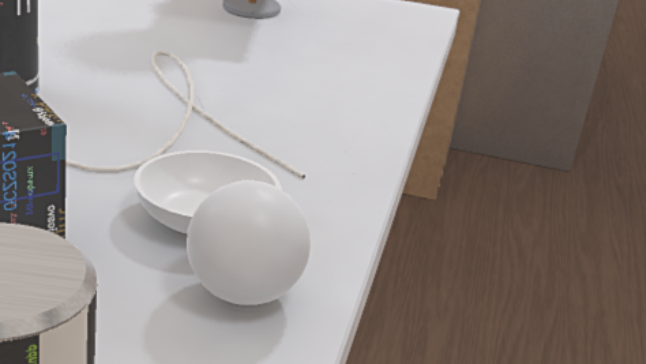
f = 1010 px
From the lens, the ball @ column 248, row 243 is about 51cm away.
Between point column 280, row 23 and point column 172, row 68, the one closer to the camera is point column 172, row 68.
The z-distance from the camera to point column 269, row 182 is 64cm.
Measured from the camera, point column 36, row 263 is 36cm away.
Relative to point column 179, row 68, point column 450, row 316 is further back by 92cm.
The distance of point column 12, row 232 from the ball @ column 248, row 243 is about 16cm.
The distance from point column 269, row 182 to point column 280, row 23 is 38cm.
